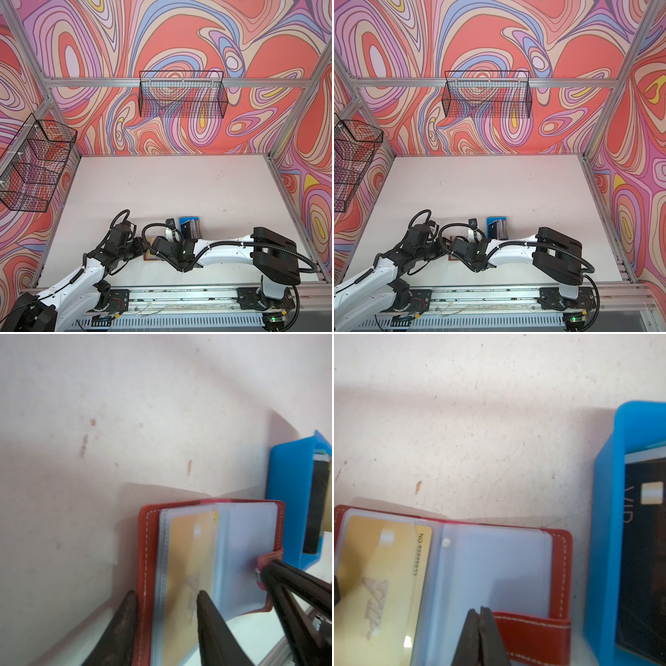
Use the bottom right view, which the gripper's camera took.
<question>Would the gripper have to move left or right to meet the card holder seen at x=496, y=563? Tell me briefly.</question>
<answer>Looks like right.</answer>
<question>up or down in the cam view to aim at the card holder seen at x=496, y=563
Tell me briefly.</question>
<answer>Looks like up.</answer>
